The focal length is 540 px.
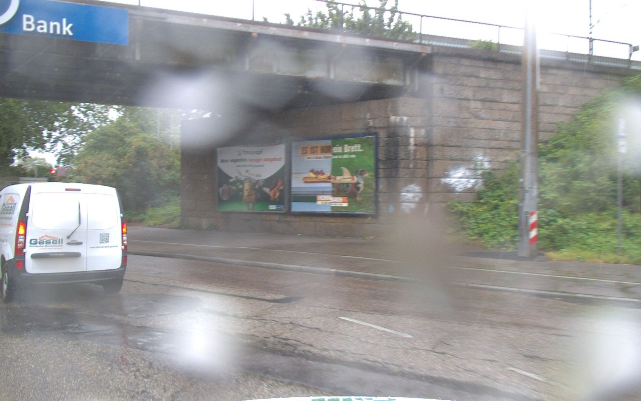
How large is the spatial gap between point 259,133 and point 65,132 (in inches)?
1640

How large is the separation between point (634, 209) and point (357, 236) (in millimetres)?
8660

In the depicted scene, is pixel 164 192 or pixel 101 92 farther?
pixel 164 192

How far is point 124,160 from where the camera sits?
31509mm

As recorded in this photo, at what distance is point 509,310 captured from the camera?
8.03 metres

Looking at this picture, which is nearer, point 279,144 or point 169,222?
point 279,144

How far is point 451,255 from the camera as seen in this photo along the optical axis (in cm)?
1456

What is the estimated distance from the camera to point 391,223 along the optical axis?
18.5 meters

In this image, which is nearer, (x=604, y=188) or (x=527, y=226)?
(x=527, y=226)

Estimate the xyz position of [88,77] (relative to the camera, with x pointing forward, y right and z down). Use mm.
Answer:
(18548, -8156, -3931)

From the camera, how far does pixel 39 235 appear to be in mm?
7725

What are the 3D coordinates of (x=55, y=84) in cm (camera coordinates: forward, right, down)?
(1865, -935, -372)

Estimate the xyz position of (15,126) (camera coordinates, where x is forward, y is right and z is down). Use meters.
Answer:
(40.60, -23.35, -5.09)

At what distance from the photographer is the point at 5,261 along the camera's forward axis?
27.4 feet

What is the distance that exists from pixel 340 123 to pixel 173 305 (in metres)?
12.4

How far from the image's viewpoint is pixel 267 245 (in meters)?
16.8

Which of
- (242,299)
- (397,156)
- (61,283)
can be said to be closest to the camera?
(61,283)

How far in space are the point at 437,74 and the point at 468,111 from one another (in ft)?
5.54

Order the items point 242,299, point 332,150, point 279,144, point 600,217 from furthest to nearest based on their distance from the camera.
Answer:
point 279,144 > point 332,150 > point 600,217 > point 242,299

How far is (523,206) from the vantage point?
14.4 meters

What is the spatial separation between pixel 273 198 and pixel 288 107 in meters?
3.90

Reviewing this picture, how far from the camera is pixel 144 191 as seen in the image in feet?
99.1

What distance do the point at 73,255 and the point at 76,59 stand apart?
497 inches
